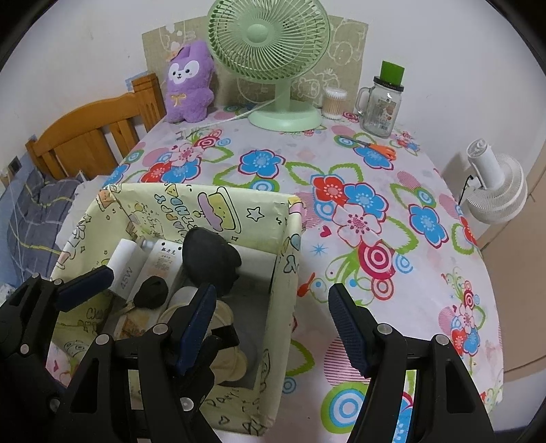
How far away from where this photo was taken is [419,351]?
0.192 feet

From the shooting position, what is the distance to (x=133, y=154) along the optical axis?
38.1 cm

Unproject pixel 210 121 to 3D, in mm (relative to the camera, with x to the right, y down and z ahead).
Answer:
(-151, -247, 459)

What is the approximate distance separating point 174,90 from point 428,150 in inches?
31.56

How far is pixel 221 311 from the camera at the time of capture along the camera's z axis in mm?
145

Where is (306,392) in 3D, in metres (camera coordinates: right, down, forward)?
(0.030, 0.151, 0.139)

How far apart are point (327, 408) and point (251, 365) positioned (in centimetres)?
8.3

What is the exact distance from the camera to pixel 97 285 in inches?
4.11

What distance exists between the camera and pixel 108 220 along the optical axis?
0.547 ft

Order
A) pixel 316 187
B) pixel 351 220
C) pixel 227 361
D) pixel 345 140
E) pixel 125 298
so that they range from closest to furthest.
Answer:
pixel 227 361
pixel 125 298
pixel 351 220
pixel 316 187
pixel 345 140

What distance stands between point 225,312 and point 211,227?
75mm

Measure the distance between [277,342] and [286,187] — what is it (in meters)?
0.237

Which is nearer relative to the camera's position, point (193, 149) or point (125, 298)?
point (125, 298)

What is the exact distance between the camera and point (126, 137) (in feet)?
1.828

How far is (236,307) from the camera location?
0.185m

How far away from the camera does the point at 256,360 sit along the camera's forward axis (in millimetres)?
155

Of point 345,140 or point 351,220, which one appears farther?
point 345,140

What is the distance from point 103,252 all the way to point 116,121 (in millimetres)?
614

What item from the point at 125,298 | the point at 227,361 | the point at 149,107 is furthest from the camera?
the point at 149,107

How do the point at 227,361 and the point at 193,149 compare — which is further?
the point at 193,149

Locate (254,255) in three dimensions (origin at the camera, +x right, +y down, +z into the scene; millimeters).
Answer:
(-16, 29, 179)

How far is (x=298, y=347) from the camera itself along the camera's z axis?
16.9 cm

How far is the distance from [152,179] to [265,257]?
268 millimetres
